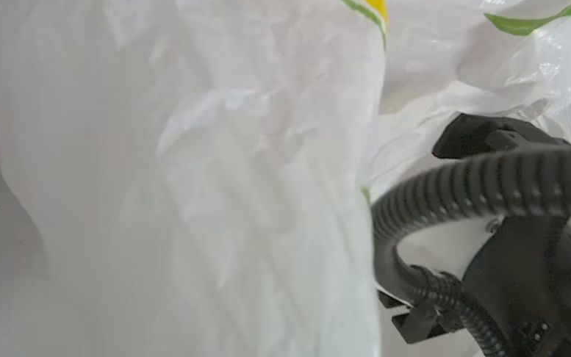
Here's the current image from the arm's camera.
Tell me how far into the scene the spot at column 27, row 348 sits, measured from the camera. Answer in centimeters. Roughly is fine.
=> 26 centimeters
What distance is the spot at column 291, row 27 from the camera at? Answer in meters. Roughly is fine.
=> 0.09 meters
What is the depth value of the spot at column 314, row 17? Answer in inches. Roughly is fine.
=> 4 inches
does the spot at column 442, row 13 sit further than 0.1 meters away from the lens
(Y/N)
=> Y
